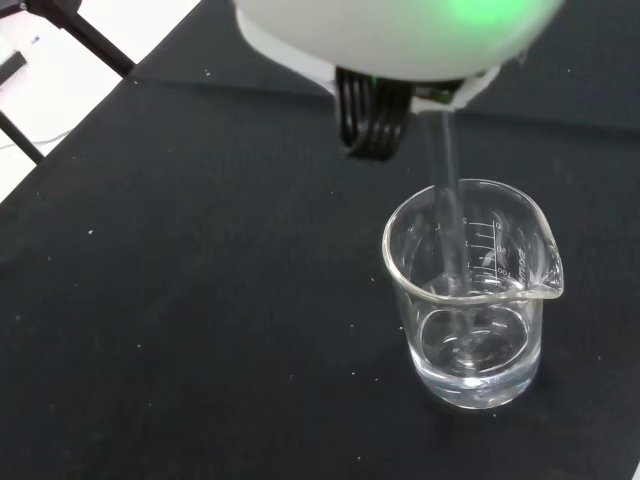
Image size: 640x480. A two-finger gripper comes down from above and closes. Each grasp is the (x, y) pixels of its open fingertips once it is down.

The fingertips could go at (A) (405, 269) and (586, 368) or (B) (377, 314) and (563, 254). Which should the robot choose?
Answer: B

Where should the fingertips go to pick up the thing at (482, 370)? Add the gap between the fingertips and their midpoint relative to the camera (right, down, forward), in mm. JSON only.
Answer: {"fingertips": [[368, 276], [573, 259]], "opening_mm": 90, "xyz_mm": [65, 13, 278]}

